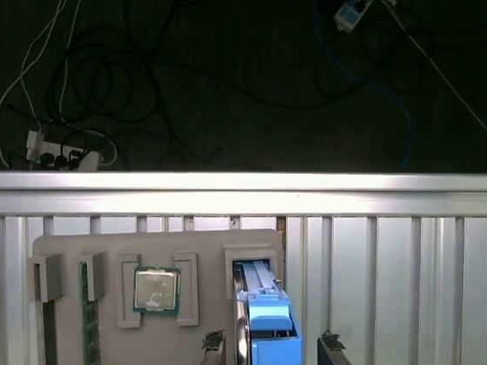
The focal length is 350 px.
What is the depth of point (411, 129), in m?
1.117
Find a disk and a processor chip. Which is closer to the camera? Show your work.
Disk: at (267, 335), depth: about 14.4 cm
Processor chip: at (156, 290), depth: about 27.2 cm
Comparison: 14.4 < 27.2
Closer: disk
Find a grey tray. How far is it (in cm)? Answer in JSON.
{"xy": [201, 247], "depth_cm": 28.4}
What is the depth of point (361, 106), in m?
1.104
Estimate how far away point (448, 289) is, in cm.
30.1
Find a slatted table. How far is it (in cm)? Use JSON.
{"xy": [400, 287], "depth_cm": 29.9}
